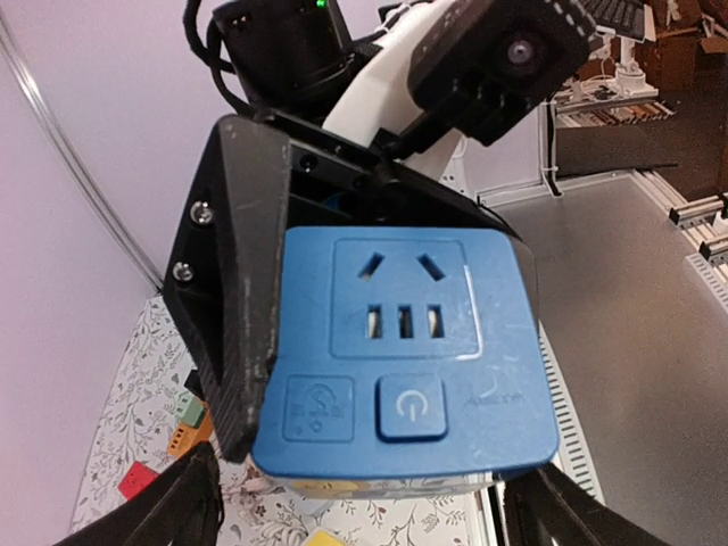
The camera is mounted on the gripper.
What's the z-distance of the spot at x=635, y=466 from the camera in inches?
Around 14 in
camera to the spot at x=67, y=208 distance pls
Measure in inches.
Around 28 in
At what distance from the camera does the spot at x=309, y=340 appear in inches?
Around 3 in
What's the distance to the spot at x=187, y=418 from the camera position in inches?
Around 21 in
the depth at the spot at x=185, y=66 in inches?
Around 25 in
Find the depth of the spot at x=676, y=314. Measure in inches.
Around 19 in
Is the spot at x=428, y=478 less than 4 in away from where the picture was taken?
Yes
